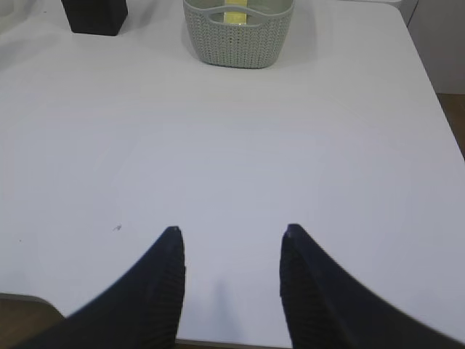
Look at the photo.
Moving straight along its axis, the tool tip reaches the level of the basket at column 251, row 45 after 16 in.
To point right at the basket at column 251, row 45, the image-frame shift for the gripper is up.
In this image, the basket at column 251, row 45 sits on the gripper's right.
